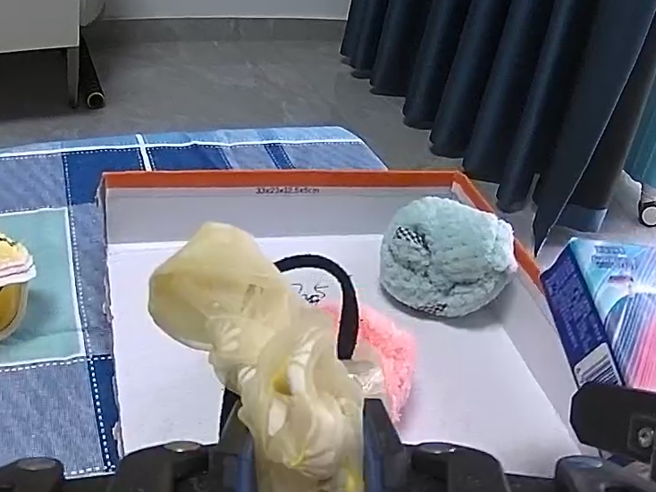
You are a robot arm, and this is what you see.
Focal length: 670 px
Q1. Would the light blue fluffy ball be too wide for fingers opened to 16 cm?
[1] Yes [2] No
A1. [2] No

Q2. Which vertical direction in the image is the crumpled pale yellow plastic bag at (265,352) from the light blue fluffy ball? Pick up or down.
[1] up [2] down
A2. [2] down

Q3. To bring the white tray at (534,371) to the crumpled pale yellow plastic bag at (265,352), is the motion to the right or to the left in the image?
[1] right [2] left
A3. [2] left

